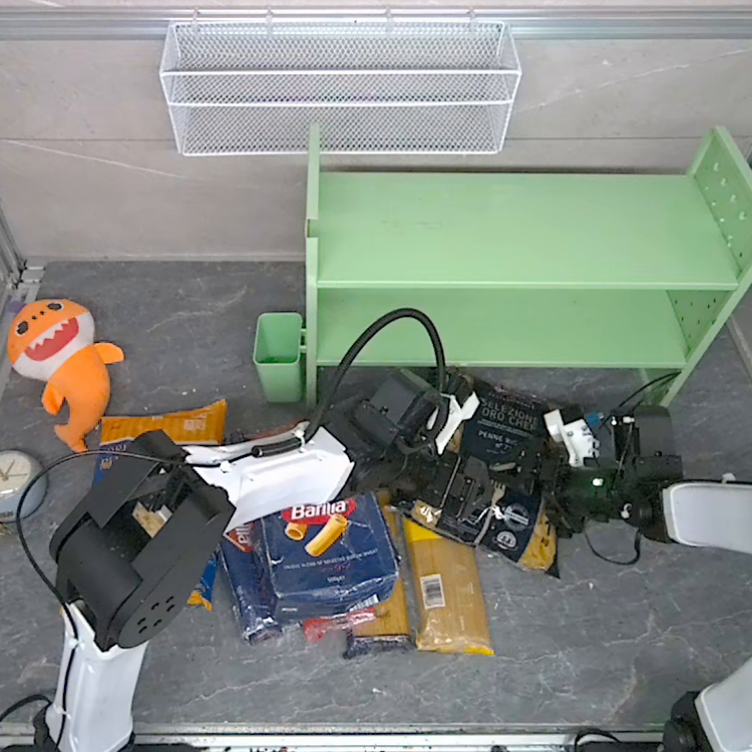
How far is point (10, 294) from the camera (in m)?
1.258
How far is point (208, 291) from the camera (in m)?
1.194
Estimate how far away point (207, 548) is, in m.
0.509
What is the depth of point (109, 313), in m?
1.163
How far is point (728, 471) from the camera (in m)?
0.985
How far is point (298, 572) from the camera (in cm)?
79.7
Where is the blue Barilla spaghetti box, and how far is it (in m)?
(256, 618), 0.826 m
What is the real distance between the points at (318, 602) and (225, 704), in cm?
16.2
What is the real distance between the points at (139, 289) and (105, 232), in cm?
11.8
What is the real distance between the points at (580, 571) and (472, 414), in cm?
24.7
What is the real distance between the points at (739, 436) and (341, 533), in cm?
59.7
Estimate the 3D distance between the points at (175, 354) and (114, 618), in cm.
63.5
